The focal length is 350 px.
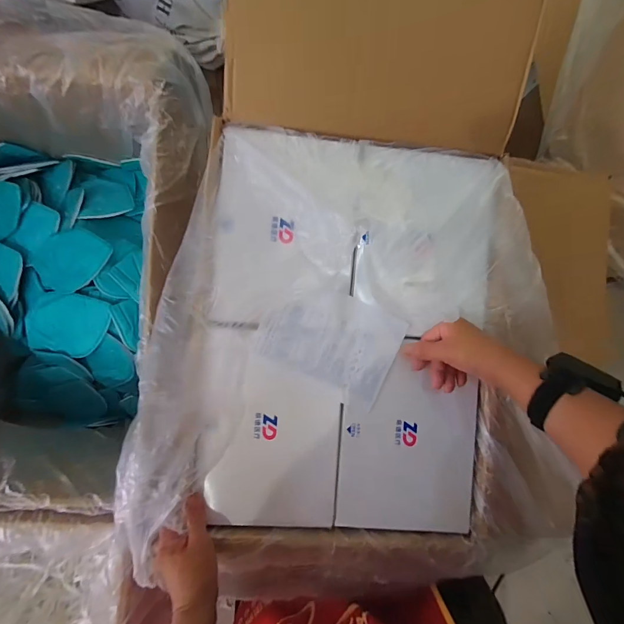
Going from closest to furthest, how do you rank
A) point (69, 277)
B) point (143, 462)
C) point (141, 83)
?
1. point (143, 462)
2. point (141, 83)
3. point (69, 277)

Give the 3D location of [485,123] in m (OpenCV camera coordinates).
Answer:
(0.243, -0.265, 0.495)

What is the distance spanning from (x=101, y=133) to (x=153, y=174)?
0.659 feet

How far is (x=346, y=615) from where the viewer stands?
518 mm

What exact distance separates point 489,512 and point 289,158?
54.7cm

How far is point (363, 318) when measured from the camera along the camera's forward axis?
19.25 inches

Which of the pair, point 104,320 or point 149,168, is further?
point 104,320

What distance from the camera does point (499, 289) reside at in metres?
0.48

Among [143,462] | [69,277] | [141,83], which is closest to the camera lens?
[143,462]

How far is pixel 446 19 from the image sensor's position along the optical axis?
0.46 meters

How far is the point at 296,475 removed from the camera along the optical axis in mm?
482

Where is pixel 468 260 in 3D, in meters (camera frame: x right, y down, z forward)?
(0.213, -0.071, 0.481)

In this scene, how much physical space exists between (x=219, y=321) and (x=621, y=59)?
755 mm

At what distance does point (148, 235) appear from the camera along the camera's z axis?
0.46 meters

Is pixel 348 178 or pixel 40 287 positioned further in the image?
pixel 40 287

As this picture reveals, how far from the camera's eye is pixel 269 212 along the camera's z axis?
483 millimetres

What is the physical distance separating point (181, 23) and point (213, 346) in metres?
0.75

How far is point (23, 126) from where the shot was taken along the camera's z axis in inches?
22.47

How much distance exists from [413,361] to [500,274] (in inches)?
6.58

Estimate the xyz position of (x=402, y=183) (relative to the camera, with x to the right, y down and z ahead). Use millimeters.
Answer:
(125, -178, 486)

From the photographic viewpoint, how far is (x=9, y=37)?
0.49m

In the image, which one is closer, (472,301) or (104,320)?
(472,301)

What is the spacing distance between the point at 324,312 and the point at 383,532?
12.24 inches
